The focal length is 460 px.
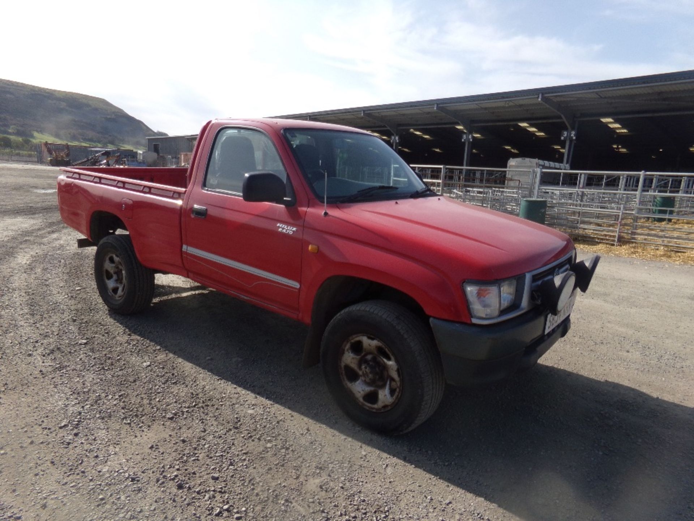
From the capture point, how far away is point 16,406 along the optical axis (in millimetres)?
3127

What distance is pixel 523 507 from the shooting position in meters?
2.46

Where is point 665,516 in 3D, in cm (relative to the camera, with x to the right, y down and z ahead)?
(167, 135, 243)

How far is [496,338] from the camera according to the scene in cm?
254

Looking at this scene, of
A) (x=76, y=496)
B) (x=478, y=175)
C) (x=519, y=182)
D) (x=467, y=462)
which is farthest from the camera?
(x=478, y=175)

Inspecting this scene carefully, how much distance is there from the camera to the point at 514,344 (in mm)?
2666

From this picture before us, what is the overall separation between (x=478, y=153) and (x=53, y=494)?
45513 mm

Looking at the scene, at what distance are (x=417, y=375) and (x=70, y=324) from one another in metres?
3.63

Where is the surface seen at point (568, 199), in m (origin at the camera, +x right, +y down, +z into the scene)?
(6.99, -1.91, 14.60)

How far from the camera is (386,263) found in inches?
109

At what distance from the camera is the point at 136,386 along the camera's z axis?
3.46 metres

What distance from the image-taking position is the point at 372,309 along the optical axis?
288cm

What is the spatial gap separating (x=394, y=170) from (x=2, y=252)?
6676 mm

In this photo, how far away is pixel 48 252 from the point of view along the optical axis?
24.9ft

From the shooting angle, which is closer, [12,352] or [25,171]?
[12,352]

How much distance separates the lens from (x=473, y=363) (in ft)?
8.48

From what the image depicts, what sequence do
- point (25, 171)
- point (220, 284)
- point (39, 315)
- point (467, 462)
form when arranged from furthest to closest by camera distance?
point (25, 171)
point (39, 315)
point (220, 284)
point (467, 462)

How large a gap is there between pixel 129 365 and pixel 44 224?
27.9 feet

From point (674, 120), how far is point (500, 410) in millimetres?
28905

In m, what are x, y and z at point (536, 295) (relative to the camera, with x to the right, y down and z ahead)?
(1.17, 0.22, 2.84)

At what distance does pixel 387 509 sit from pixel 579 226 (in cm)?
1189

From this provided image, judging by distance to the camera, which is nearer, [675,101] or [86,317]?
[86,317]

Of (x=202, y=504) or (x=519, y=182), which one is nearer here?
(x=202, y=504)
